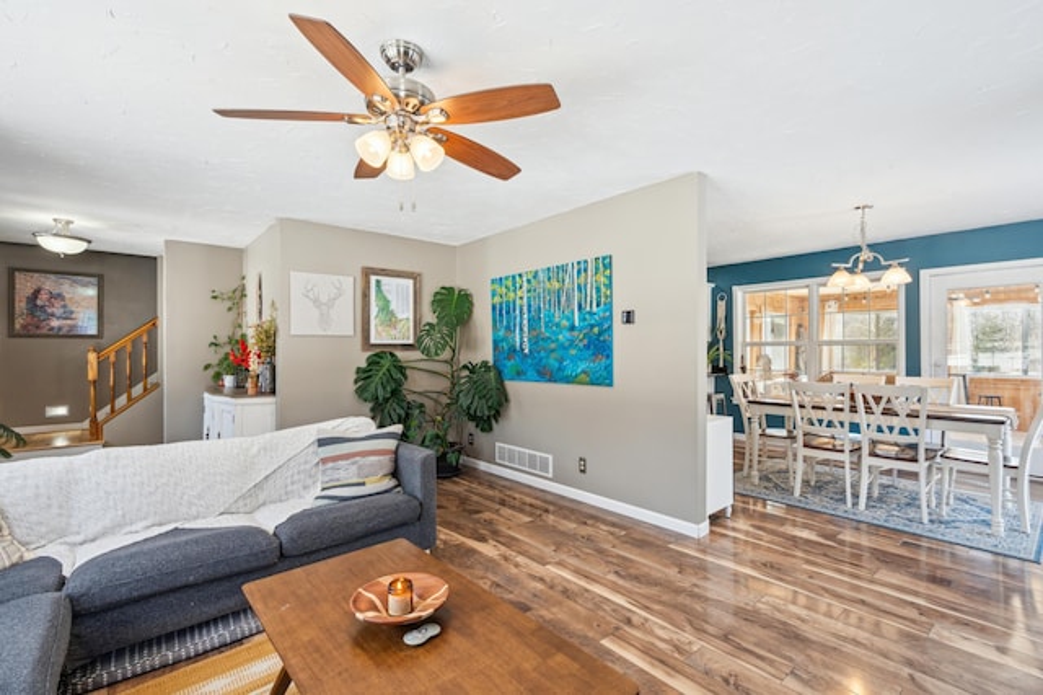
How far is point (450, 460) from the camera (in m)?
4.957
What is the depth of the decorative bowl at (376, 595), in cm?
153.2
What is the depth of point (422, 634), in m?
1.409
